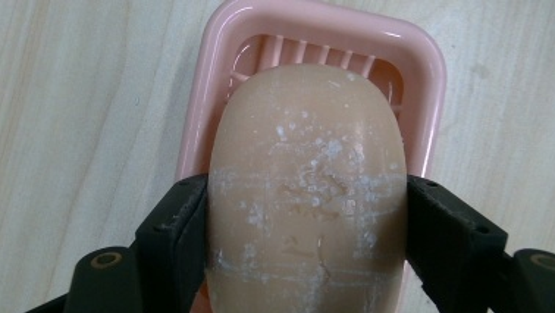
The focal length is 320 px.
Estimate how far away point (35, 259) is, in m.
0.135
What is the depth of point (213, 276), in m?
0.082
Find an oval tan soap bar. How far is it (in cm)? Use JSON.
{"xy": [307, 229], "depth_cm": 7.5}
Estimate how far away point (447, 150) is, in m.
0.143
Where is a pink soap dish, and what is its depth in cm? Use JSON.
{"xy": [263, 34], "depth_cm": 11.8}
